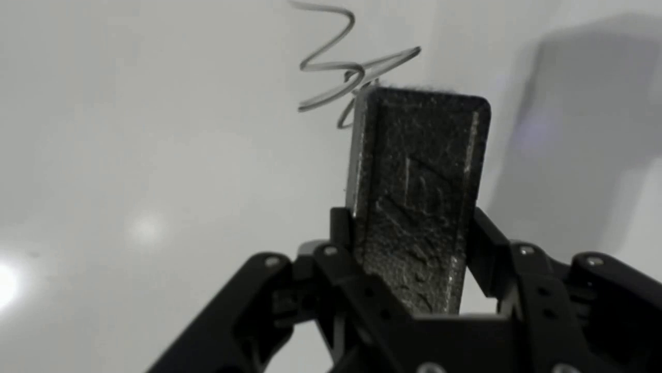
Prompt: What's the depth to the point at (590,248), in inches?
Response: Maybe 9 in.

Prompt: Please estimate how far the scribble located at (331,67) lies from the gray eraser located at (422,155). [inches]
Response: Roughly 5 in in a straight line.

Prompt: When you look at this picture and think about how far things are from the camera, which would you say is nearer, the point at (23,57) or the gray eraser located at (422,155)?
Response: I'd say the gray eraser located at (422,155).

Prompt: Compute the depth of the scribble located at (331,67) in camera coordinates. [inches]
Response: The depth is 10 in.

Prompt: Estimate how far from the lens the point at (576,310) is. [inches]
Response: The point at (576,310) sits about 5 in away.

Prompt: Between the point at (330,65) and the point at (184,310), which is further from where the shot was taken?
Response: The more distant is the point at (184,310).

Prompt: I'm checking: the point at (159,319) further than 5 in from the camera?
Response: Yes.

Prompt: What is the depth value of the point at (4,165), in inches?
Response: Estimated at 11 in.

